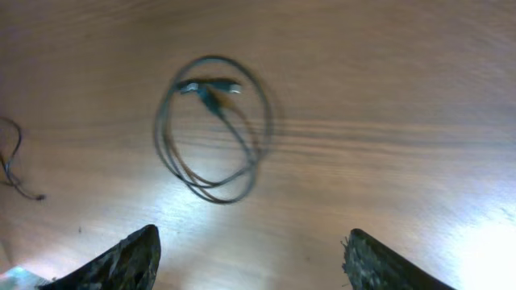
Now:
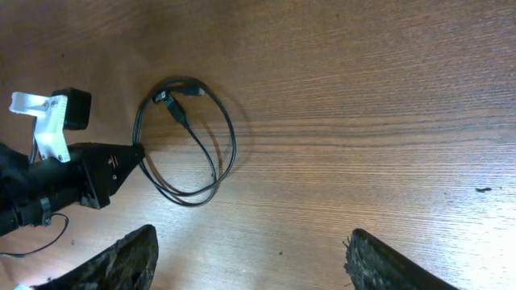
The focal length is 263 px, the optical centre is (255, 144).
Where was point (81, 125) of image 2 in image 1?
moved
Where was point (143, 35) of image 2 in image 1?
[183, 19]
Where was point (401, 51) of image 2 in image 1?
[477, 56]
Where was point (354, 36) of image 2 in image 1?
[424, 37]
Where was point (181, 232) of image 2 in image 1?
[201, 229]
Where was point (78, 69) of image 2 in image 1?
[106, 51]
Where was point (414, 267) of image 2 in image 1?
on the gripper
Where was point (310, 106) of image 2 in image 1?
[363, 108]
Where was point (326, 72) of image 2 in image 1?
[386, 73]
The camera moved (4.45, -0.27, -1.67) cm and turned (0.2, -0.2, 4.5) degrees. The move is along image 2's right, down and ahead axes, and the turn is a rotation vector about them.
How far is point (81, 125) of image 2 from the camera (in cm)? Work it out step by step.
In image 1: it moved, so can't triangulate
Estimated depth ≈ 28.7 cm
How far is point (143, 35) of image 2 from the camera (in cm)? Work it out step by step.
In image 1: (183, 19)
Lens distortion: small
Without the rotation = (183, 19) rotated by (-0.2, 0.2, -4.5) degrees = (175, 26)
Shift in x = 175 − 143 = 32 px
Pixels from centre = 175 − 255 = -80 px
Depth = (focal length × move right − pixels from centre × move ahead) / shift = (263 × 4.45 − (-80) × (-1.67)) / 32 = (1170.35 − 133.6) / 32 = 1036.75 / 32 = 32.4 cm
